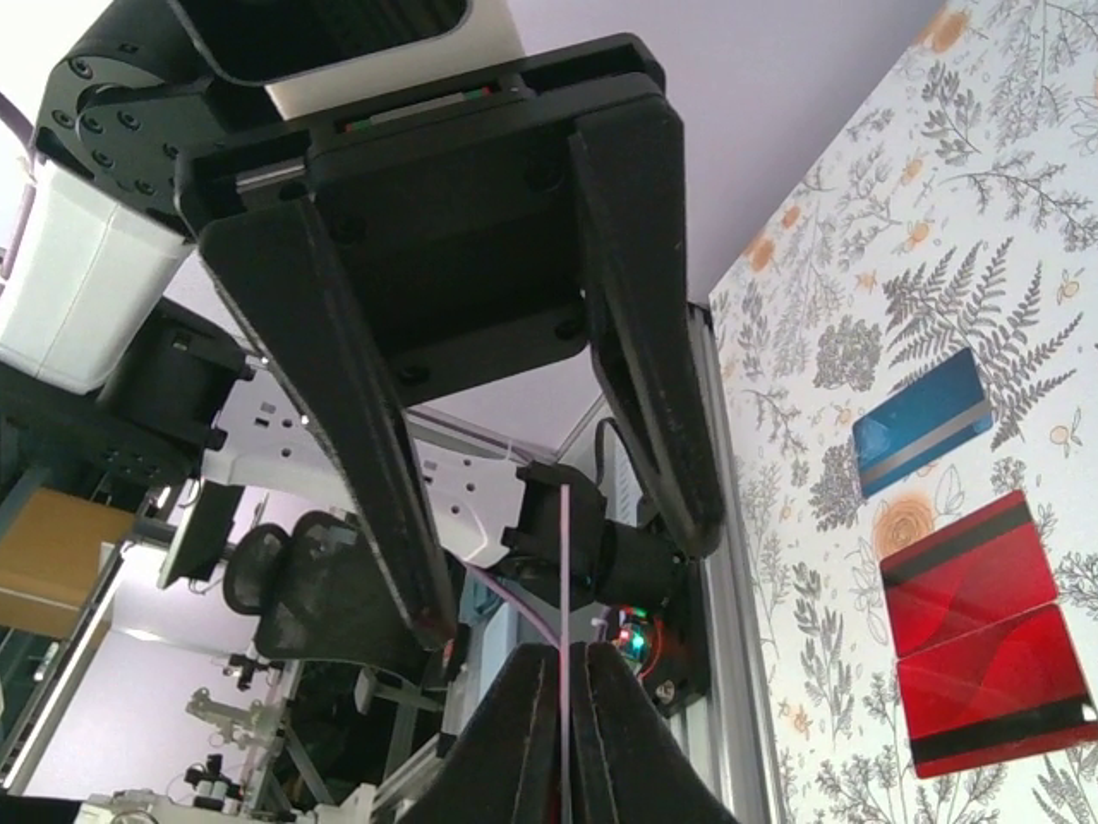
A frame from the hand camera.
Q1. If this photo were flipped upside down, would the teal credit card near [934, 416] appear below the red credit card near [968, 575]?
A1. yes

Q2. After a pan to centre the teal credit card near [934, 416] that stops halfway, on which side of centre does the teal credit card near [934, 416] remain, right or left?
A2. right

